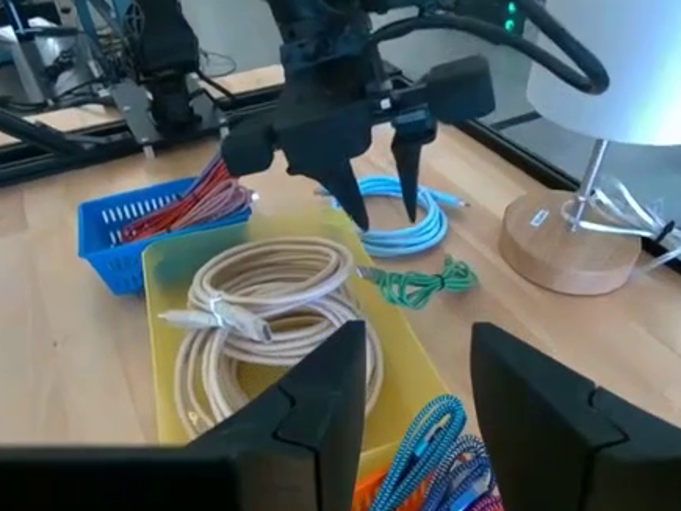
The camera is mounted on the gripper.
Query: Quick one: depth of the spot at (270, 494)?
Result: 40 mm from the camera.
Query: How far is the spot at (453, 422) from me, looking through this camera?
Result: Roughly 309 mm.
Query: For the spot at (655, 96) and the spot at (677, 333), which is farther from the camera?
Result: I think the spot at (677, 333).
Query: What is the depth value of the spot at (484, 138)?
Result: Close to 728 mm.
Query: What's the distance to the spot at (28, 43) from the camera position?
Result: That's 2881 mm.
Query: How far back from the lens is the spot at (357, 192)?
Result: Depth: 381 mm.
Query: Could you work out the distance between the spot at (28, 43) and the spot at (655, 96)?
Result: That's roughly 3323 mm.
